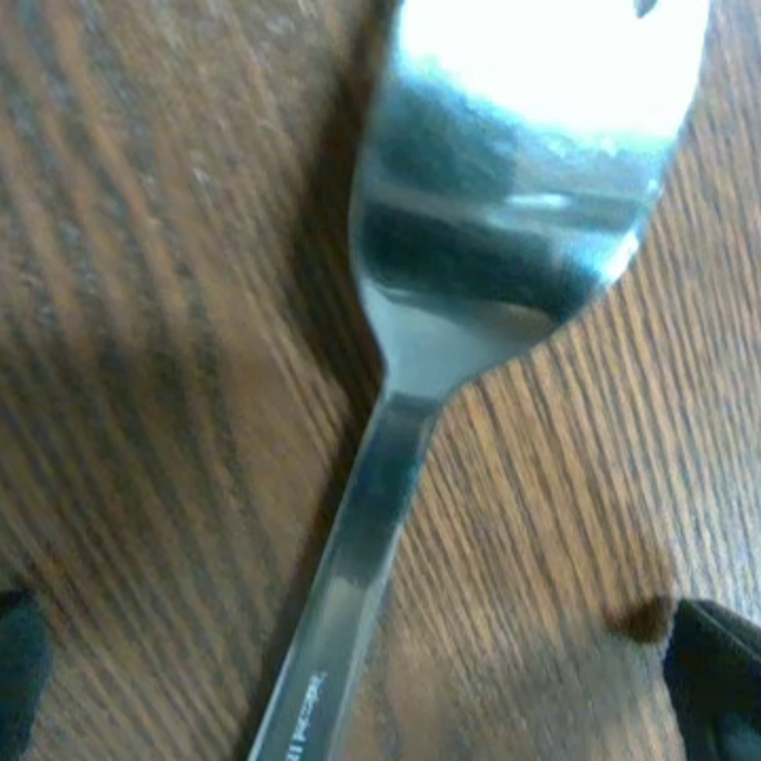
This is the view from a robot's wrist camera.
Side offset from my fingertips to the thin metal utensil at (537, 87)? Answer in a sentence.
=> In the left-right direction, the thin metal utensil at (537, 87) is displaced from the claw by 1.6 centimetres right.
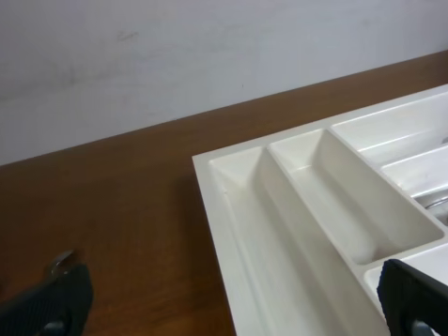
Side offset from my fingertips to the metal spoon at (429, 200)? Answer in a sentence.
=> In the left-right direction, the metal spoon at (429, 200) is displaced from the claw by 20.1 centimetres right.
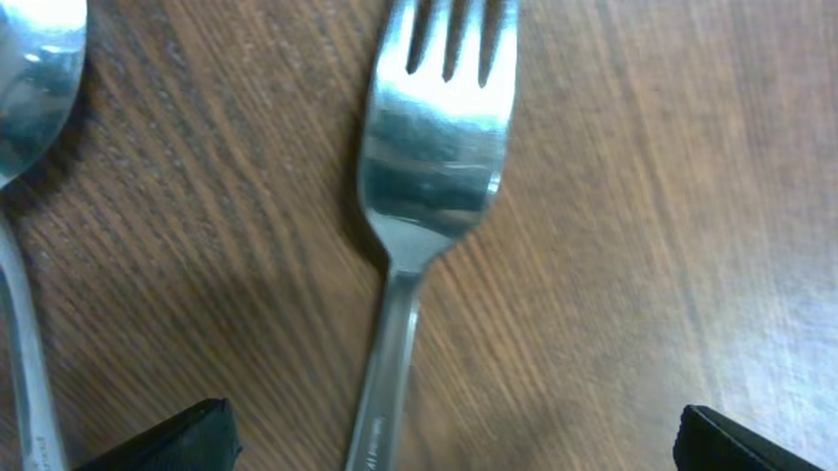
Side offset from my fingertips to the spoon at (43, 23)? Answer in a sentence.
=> In the left-right direction, the spoon at (43, 23) is displaced from the claw by 7.1 centimetres left.
